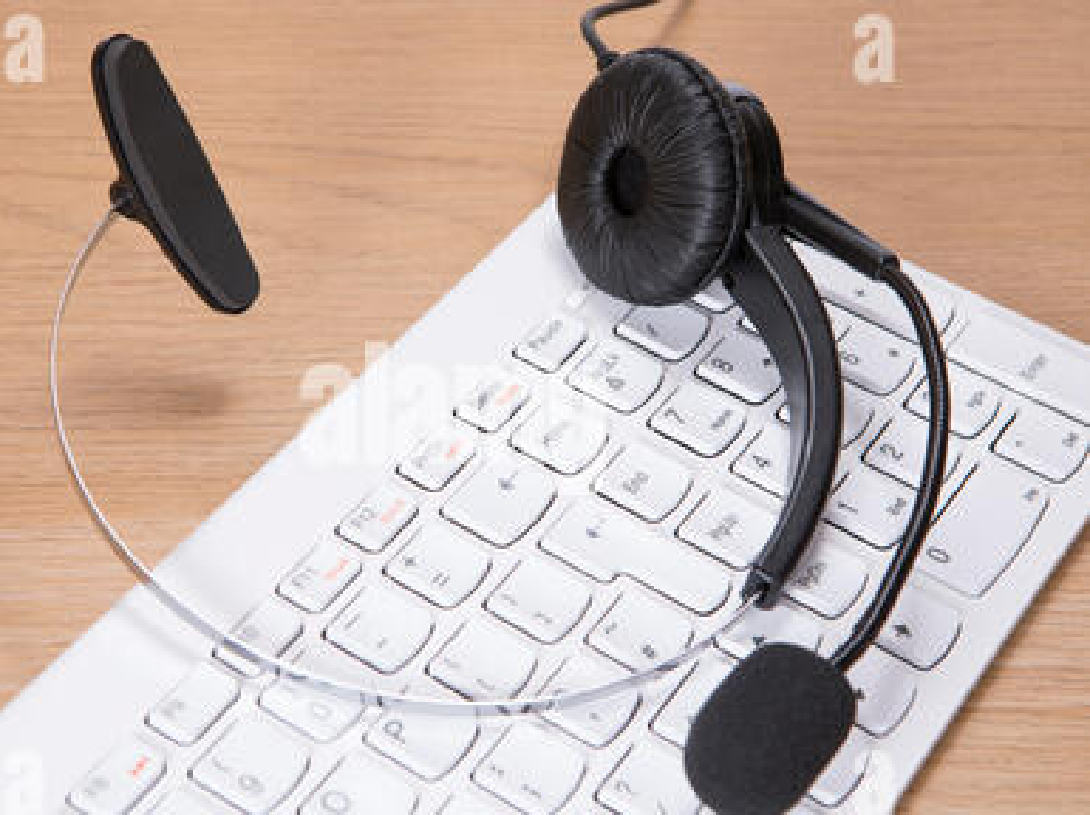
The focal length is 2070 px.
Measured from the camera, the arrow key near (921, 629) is 34 cm away.
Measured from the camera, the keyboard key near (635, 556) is 35 cm away.
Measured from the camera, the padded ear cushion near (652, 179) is 37 cm away.
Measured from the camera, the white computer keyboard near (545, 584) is 35 cm away.
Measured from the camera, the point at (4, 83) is 43 cm away.
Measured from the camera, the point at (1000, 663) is 35 cm away.
